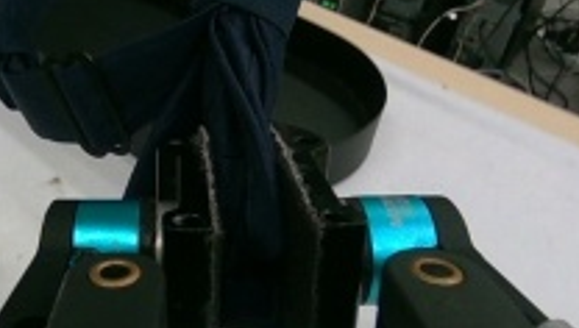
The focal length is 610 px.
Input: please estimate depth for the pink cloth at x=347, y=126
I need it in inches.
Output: Can't see any pink cloth
Input: At which pixel can you see the knotted dark cloth, and how far away, in inches?
Output: x=240, y=48, 3.7 inches
Input: Which sits in front relative to the camera, the point at x=73, y=6 or the point at x=332, y=290?
Output: The point at x=332, y=290
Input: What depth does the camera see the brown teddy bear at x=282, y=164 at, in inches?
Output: Not in frame
